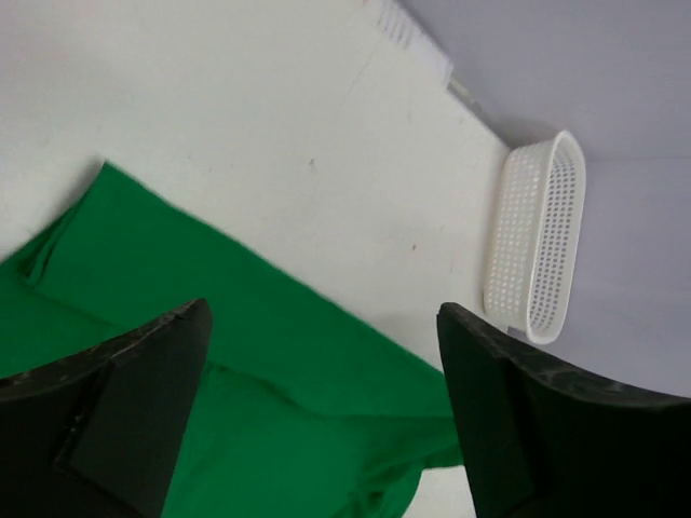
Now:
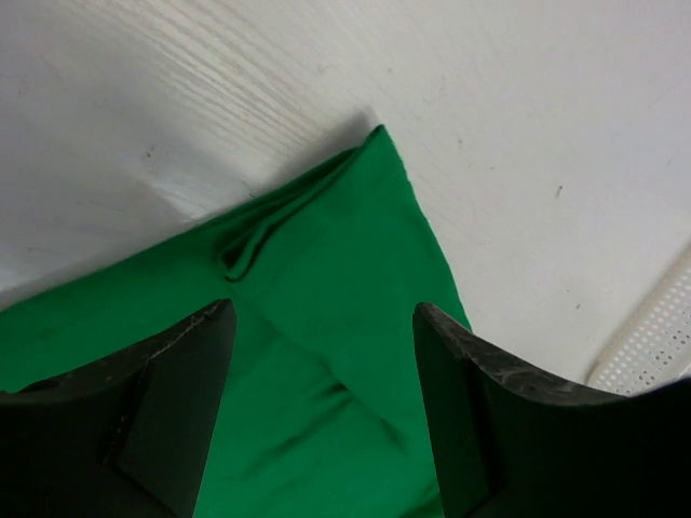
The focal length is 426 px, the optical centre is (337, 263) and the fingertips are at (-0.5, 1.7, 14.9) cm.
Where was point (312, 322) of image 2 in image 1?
[128, 307]
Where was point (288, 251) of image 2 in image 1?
[74, 259]
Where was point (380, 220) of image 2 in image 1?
[143, 222]
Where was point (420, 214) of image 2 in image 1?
[175, 208]
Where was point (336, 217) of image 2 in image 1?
[101, 227]
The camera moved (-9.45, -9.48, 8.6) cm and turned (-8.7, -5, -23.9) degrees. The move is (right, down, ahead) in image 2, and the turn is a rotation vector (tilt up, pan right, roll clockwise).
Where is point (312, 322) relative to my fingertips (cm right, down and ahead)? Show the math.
Match in image 1: (128, 307)
Lens distortion: small
Corrected for the turn = (128, 307) rotated by (8.7, 5, 23.9) degrees = (183, 165)
Shift in y = 165 - 322 = -157 px
Pixels from centre = 165 - 263 = -98 px
Depth = (focal length * move down - pixels from centre * move ahead) / shift = (426 * (-9.48) - (-98) * 8.6) / (-157) = (-4038.48 - (-842.8)) / (-157) = -3195.68 / (-157) = 20.4 cm
Right of the camera = (x - centre x) * depth / focal length = (312 - 337) * 20.4 / 426 = -1.2 cm
Down from the camera = (y - centre y) * depth / focal length = (322 - 263) * 20.4 / 426 = 2.8 cm
Offset = (right, down, depth) - fingertips = (-1.2, 2.8, 20.4) - (-0.5, 1.7, 14.9) = (-0.7, 1.1, 5.5) cm
Between the fingers? no
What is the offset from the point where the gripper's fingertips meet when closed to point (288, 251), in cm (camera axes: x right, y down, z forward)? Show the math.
Match in image 1: (74, 259)
Lens distortion: small
Corrected for the turn = (74, 259) rotated by (8.7, 5, 23.9) degrees = (151, 99)
Shift in y = 99 - 251 = -152 px
Pixels from centre = 99 - 263 = -164 px
Depth = (focal length * move down - pixels from centre * move ahead) / shift = (426 * (-9.48) - (-164) * 8.6) / (-152) = (-4038.48 - (-1410.4)) / (-152) = -2628.08 / (-152) = 17.3 cm
Right of the camera = (x - centre x) * depth / focal length = (288 - 337) * 17.3 / 426 = -2.0 cm
Down from the camera = (y - centre y) * depth / focal length = (251 - 263) * 17.3 / 426 = -0.5 cm
Offset = (right, down, depth) - fingertips = (-2.0, -0.5, 17.3) - (-0.5, 1.7, 14.9) = (-1.5, -2.2, 2.4) cm
Between the fingers? no
